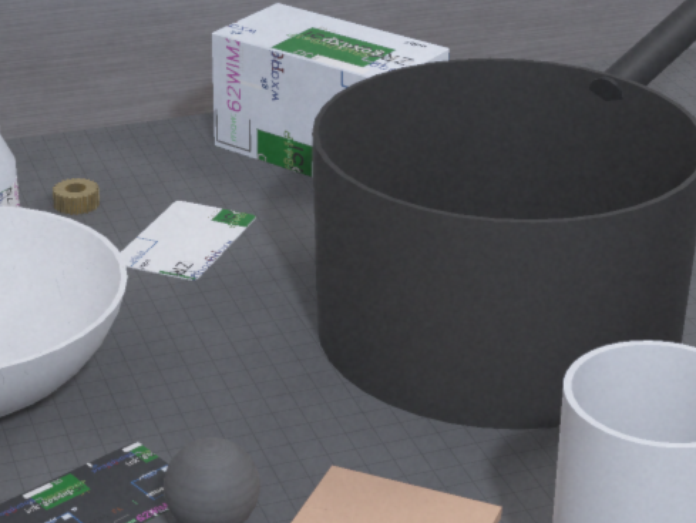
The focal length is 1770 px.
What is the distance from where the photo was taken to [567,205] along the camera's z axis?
1.01 metres

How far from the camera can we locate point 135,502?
810 mm

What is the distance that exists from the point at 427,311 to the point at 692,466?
20.9cm

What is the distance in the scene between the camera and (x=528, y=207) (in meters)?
1.02

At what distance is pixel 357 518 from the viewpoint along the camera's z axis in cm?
79.3

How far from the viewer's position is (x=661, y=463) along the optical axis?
66.4 cm

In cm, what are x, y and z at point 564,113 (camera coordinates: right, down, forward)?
(12.1, -8.3, 98.7)

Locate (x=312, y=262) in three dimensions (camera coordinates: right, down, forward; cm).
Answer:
(-2.0, 0.1, 101.4)

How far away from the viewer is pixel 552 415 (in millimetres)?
865

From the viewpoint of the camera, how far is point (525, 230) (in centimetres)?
81.1

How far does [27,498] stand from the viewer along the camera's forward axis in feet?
2.66

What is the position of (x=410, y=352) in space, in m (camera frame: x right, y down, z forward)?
(0.030, 0.044, 0.861)

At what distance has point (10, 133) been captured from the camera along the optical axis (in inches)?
51.37
